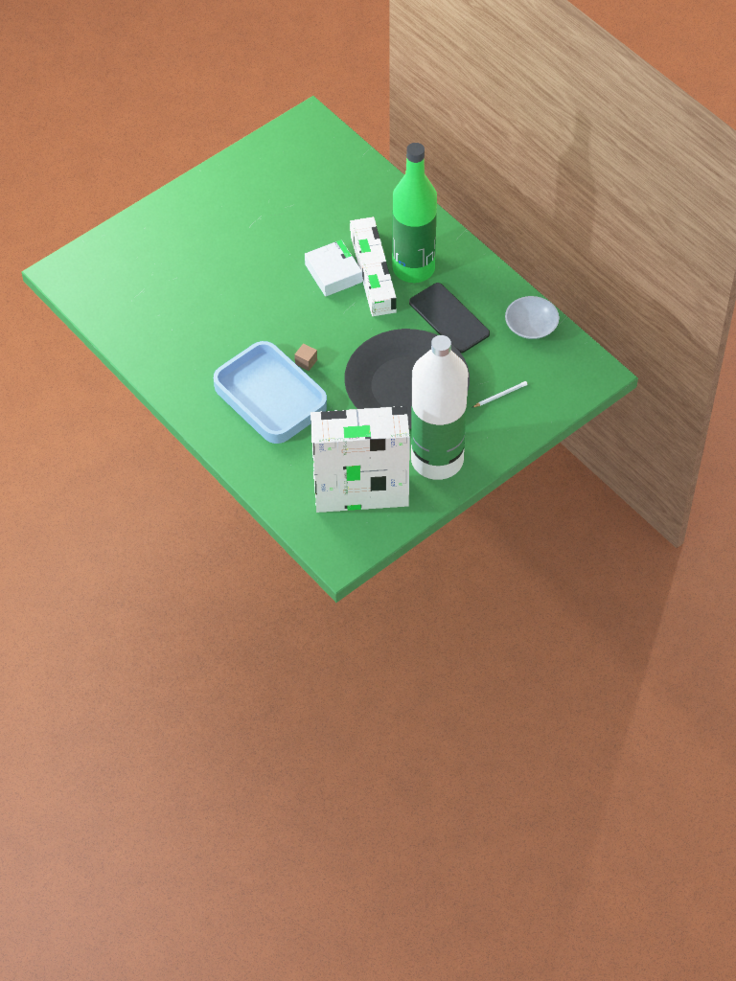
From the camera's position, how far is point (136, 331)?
12.038ft

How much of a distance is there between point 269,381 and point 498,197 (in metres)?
0.728

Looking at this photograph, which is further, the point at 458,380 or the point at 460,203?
the point at 460,203

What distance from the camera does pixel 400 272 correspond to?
3717 mm

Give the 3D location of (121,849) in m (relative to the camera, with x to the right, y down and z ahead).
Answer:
(-0.460, 0.669, 3.917)

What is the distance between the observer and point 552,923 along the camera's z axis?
3.828 meters

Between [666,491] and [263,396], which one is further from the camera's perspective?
[666,491]

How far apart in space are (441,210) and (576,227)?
0.862 ft

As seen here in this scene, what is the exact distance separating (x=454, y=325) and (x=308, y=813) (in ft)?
3.213

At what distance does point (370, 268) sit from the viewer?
12.115 feet

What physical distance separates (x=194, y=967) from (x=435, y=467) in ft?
3.431

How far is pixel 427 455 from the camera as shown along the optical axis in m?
3.437

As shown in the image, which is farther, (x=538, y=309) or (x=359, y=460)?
(x=538, y=309)

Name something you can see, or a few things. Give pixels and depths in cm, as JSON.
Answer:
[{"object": "bottle", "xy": [439, 411], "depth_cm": 333.0}]

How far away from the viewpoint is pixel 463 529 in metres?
4.309

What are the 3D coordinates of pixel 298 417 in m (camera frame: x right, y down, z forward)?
(-0.118, -0.124, 3.559)

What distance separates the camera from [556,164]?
3.823 metres

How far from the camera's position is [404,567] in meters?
4.259
